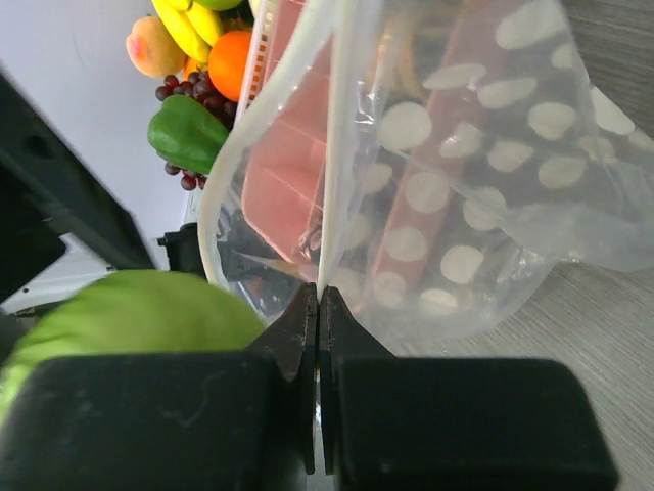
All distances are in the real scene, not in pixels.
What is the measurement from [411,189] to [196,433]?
0.31 m

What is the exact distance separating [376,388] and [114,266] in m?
0.15

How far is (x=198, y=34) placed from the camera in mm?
471

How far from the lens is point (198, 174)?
51.7 centimetres

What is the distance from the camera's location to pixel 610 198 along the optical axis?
10.46 inches

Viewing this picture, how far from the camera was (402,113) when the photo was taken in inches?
12.37

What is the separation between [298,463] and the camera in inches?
2.87

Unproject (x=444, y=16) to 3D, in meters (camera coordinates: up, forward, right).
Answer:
(0.174, 0.302, 0.088)

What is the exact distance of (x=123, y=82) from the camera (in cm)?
65.3

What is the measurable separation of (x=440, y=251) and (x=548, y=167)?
100 mm

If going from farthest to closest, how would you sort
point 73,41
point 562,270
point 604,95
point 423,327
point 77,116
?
point 77,116
point 73,41
point 423,327
point 562,270
point 604,95

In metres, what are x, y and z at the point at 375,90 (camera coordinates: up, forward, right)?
(0.120, 0.310, 0.037)

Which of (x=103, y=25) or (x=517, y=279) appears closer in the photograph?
(x=517, y=279)

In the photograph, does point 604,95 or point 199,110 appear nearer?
point 604,95

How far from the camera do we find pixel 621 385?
25.9 cm

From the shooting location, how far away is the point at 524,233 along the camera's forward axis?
0.30 metres

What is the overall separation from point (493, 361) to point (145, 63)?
616mm

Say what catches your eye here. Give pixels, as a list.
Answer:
- zipper (342,153)
